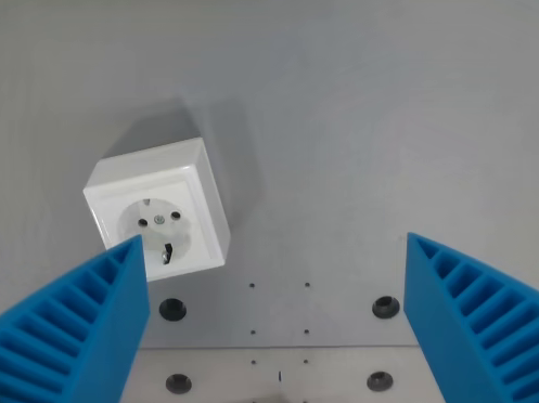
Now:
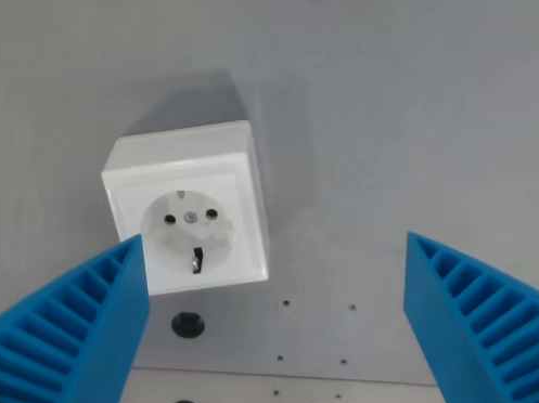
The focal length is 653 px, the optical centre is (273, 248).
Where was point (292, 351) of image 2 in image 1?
[262, 325]
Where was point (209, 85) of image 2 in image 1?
[167, 111]
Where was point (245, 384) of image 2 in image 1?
[226, 356]
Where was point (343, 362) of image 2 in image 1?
[306, 331]
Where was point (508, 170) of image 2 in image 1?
[421, 160]
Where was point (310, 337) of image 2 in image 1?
[276, 312]
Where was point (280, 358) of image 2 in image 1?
[253, 332]
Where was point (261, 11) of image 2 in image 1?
[201, 50]
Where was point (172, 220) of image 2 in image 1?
[145, 223]
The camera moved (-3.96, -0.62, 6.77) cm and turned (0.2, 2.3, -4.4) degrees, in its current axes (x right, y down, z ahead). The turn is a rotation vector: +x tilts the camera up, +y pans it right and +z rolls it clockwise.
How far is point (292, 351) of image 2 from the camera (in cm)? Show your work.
In image 1: (262, 325)
Lens distortion: small
Without the rotation = (262, 325) rotated by (-0.2, -2.3, 4.4) degrees = (230, 325)
Shift in x = 230 - 292 = -62 px
Pixels from centre = 230 - 273 = -43 px
Depth = (focal length × move right - pixels from centre × move ahead) / shift = (653 × (-3.96) - (-43) × 6.77) / (-62) = (-2585.88 - (-291.11)) / (-62) = -2294.77 / (-62) = 37.0 cm
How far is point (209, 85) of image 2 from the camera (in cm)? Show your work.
In image 1: (167, 111)
Lens distortion: small
Without the rotation = (167, 111) rotated by (-0.2, -2.3, 4.4) degrees = (151, 104)
Shift in x = 151 - 209 = -58 px
Pixels from centre = 151 - 273 = -122 px
Depth = (focal length × move right - pixels from centre × move ahead) / shift = (653 × (-3.96) - (-122) × 6.77) / (-58) = (-2585.88 - (-825.94)) / (-58) = -1759.94 / (-58) = 30.3 cm
